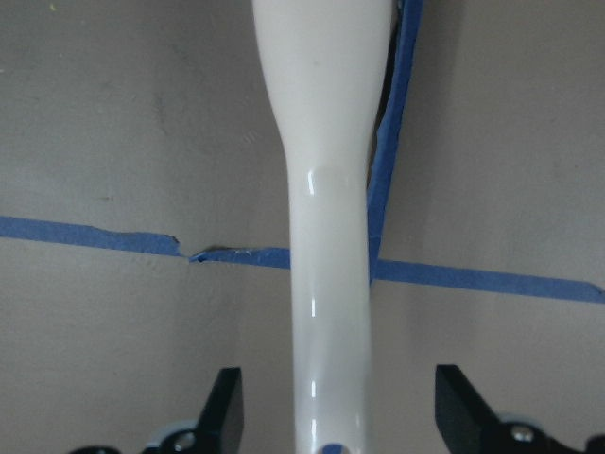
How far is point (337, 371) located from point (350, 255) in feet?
0.115

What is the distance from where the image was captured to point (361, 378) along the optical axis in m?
0.134

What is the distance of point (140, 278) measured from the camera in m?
0.201

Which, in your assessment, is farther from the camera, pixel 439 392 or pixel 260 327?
pixel 260 327

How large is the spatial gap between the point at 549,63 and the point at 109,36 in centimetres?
16.8

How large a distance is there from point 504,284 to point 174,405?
172 mm

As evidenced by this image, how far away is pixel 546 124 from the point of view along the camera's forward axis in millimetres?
174

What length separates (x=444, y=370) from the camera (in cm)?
14.6

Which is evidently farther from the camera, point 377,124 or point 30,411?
point 30,411

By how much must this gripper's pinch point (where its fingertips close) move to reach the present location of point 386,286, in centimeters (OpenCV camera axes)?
(2.5, -3.2, 3.9)

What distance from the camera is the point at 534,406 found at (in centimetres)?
22.0

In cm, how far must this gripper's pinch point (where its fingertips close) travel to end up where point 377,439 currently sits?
9.1

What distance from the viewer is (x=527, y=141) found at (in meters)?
0.177

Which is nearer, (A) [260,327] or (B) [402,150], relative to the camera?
(B) [402,150]

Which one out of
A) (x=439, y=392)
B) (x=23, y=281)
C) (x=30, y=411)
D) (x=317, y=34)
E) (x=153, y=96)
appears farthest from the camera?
(x=30, y=411)

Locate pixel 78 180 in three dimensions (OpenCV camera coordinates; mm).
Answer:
(-96, -21, 186)

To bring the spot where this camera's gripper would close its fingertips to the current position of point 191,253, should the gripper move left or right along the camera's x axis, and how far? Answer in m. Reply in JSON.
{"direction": "left", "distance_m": 0.062}

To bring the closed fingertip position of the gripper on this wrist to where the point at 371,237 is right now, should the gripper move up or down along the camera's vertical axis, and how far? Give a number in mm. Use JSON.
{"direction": "up", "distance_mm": 54}

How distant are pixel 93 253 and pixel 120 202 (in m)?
0.029

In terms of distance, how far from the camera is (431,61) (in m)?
0.167

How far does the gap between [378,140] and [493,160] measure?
48mm

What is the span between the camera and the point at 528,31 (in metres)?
0.163

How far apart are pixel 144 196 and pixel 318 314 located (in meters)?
0.101

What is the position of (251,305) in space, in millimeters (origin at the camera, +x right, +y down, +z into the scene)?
(-24, 36, 205)

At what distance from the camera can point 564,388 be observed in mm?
216

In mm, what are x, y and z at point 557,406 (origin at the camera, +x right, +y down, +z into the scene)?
(128, 90, 220)

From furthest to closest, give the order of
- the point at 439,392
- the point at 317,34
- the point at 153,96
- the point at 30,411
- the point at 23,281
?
the point at 30,411
the point at 23,281
the point at 153,96
the point at 439,392
the point at 317,34
